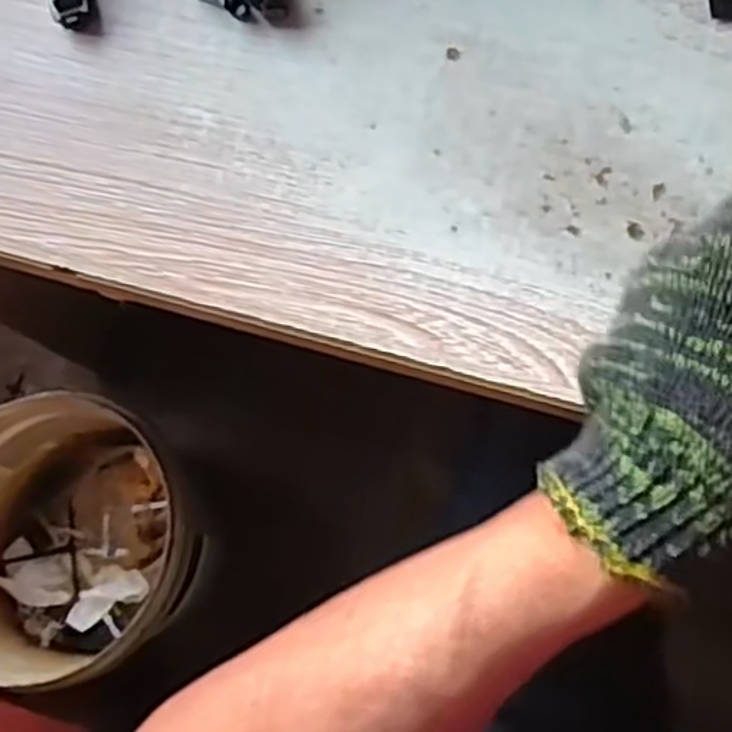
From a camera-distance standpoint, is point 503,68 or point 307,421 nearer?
point 503,68

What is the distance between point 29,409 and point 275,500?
34.6 centimetres

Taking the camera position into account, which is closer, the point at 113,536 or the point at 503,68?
the point at 503,68

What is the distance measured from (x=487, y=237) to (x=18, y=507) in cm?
85.5

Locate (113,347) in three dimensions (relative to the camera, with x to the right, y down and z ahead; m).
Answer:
(-0.320, -0.030, 1.187)

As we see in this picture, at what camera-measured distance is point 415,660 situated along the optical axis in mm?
305

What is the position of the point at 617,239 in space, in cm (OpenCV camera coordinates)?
(10.4, -5.2, 35.9)

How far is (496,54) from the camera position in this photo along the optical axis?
383 mm

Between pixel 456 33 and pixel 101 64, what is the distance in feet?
0.54

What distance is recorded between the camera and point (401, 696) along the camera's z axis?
12.06 inches

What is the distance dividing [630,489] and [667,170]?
154mm

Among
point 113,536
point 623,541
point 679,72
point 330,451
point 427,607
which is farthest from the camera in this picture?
point 330,451

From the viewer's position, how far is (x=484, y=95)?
1.245 feet

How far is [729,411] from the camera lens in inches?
10.18

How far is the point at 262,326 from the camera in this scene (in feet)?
1.22

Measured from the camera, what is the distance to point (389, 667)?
12.14 inches

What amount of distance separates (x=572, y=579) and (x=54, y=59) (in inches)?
12.48

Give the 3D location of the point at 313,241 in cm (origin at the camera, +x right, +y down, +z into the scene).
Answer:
(-2.1, -5.3, 37.4)

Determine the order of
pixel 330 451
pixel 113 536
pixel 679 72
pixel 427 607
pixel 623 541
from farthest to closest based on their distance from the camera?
pixel 330 451 → pixel 113 536 → pixel 679 72 → pixel 427 607 → pixel 623 541

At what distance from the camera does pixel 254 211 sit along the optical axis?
1.248 ft

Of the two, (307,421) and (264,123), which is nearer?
(264,123)

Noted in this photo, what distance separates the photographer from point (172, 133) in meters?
0.39

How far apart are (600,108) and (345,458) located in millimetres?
815
